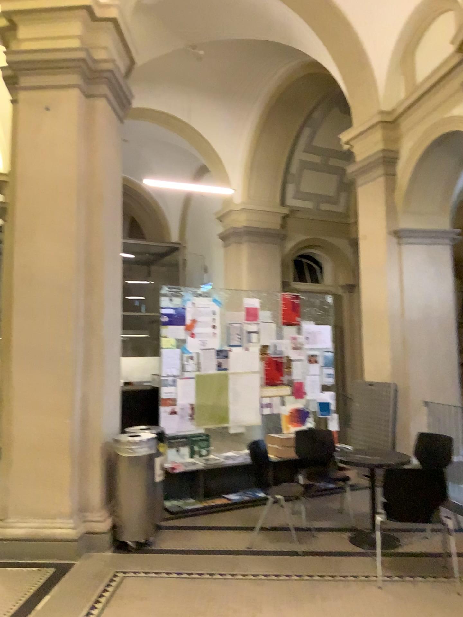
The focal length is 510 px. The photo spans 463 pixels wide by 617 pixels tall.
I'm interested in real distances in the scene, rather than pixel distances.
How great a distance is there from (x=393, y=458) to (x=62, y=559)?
2.76m

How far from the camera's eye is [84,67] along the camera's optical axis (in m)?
4.59

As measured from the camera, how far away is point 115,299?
16.1 feet

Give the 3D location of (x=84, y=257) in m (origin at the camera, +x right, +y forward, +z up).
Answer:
(-1.30, 4.50, 0.43)

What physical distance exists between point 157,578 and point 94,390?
160 centimetres

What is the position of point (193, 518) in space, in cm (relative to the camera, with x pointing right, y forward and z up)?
(-37, 485, -200)

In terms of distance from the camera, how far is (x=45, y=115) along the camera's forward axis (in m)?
4.52

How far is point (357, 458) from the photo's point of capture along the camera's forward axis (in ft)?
14.1

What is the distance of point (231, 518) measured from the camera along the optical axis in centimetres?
485

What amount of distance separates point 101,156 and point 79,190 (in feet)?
1.54

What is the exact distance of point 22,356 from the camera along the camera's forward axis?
170 inches

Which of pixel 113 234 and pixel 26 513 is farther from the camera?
pixel 113 234

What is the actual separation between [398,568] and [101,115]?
180 inches

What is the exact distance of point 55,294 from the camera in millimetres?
4344

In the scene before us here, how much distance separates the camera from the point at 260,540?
4352 mm

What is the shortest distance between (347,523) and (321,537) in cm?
39

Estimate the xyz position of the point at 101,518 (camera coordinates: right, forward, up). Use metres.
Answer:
(-1.12, 4.39, -1.81)

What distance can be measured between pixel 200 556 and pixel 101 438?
1317 mm

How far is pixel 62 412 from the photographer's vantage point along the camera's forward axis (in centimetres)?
426
